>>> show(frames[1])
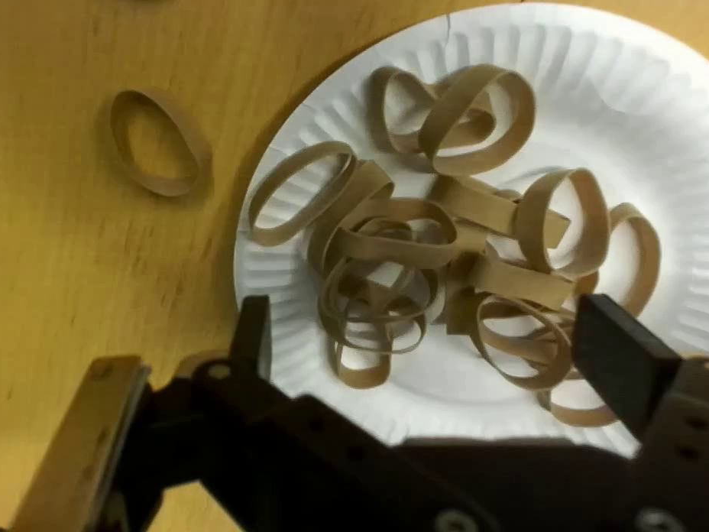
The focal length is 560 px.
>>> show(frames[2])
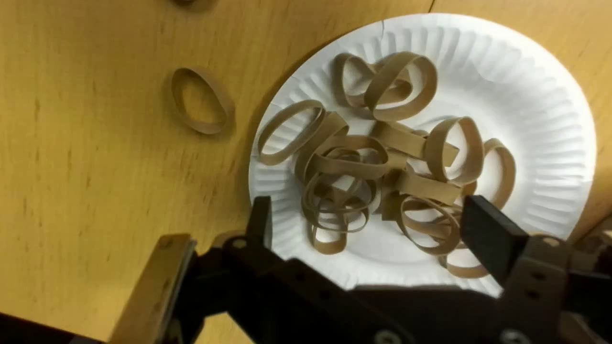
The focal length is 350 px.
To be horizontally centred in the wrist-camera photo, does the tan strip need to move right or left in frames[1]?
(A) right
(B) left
(A)
